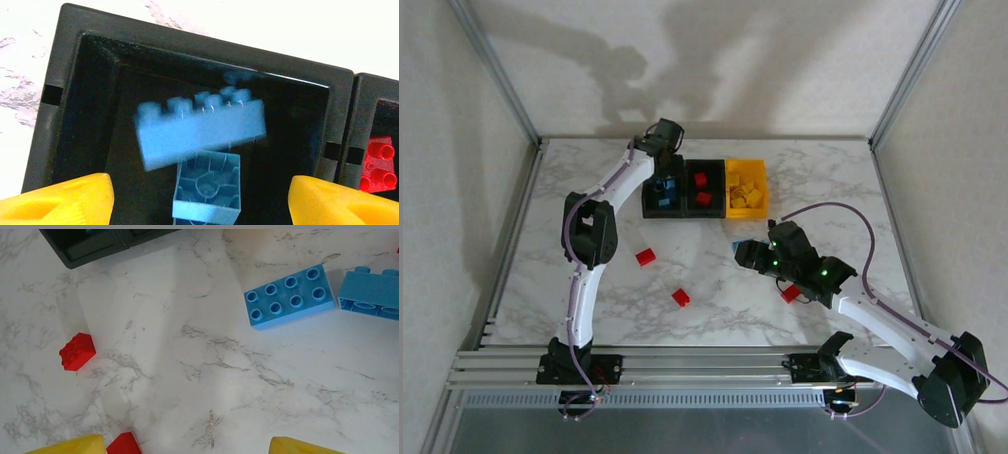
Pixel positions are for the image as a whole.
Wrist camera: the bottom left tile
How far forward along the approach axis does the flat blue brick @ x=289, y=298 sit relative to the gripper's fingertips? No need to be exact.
13 centimeters.

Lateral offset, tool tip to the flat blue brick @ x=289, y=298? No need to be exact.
8 centimeters right.

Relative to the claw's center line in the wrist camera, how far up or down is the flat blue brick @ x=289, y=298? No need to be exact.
2 centimeters up.

